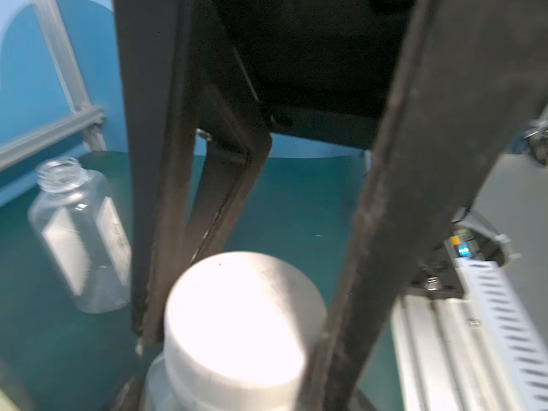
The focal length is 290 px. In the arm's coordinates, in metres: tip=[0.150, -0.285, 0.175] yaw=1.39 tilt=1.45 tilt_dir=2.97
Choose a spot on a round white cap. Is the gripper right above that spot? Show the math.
Round white cap: pixel (239, 329)
Spot straight below the gripper: (240, 381)
Offset right in the image ≈ 0.004 m
Offset up in the image ≈ -0.009 m (measured in the arm's xy plane; from this camera angle, the point appears above the landing spot)
Image right, in the arm's axes = (cos(yaw), sin(yaw)) = (cos(1.39), sin(1.39)) = (0.180, 0.984)
Image up, in the arm's axes = (-sin(yaw), cos(yaw)) = (-0.984, 0.180)
Move = offset right × image right + offset up × image up = 0.004 × (0.180, 0.984) + (-0.009) × (-0.984, 0.180) = (0.010, 0.002) m
Target = tip + move = (0.150, -0.285) + (0.010, 0.002) = (0.160, -0.283) m
Length of the move = √(0.010² + 0.002²) = 0.010 m
Lined up (within 0.02 m)? 0.010 < 0.02, so yes
